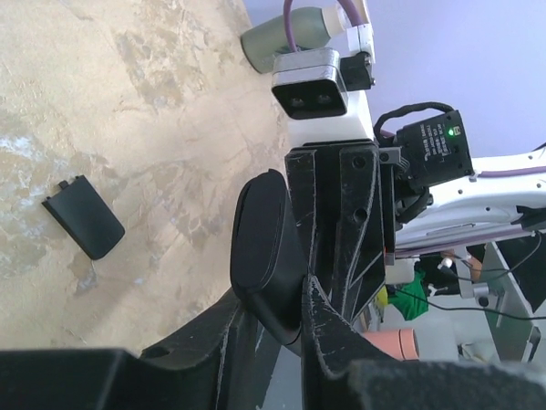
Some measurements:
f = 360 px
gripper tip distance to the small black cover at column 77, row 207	0.190 metres.
